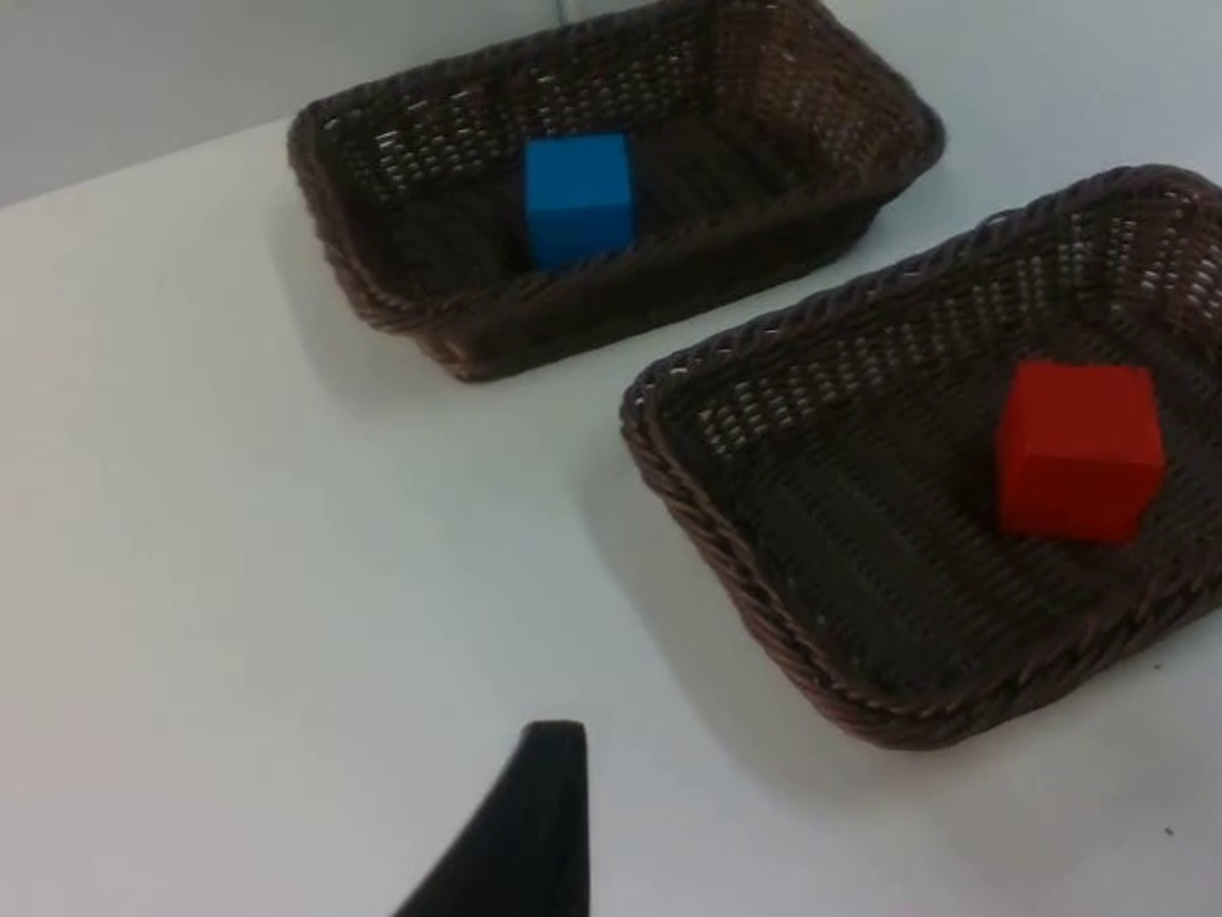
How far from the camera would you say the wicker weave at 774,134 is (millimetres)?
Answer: That's 651 millimetres.
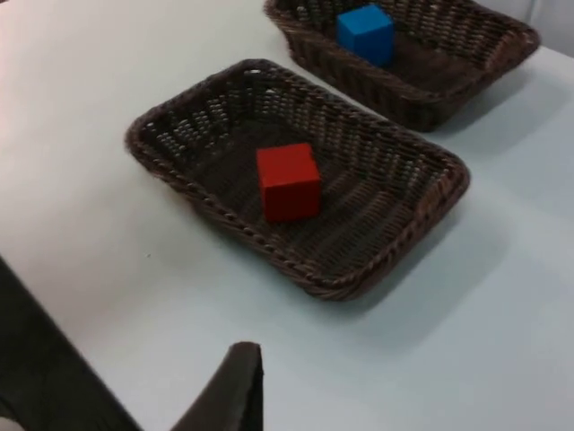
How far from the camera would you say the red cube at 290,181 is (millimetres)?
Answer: That's 476 millimetres.
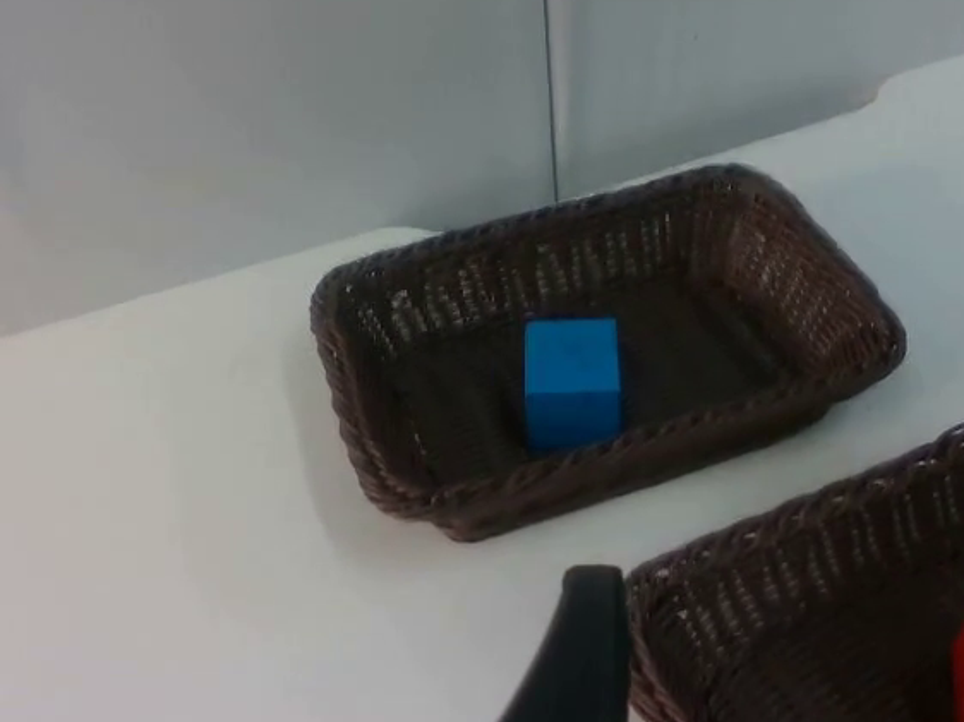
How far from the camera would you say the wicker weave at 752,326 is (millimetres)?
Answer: That's 636 millimetres.
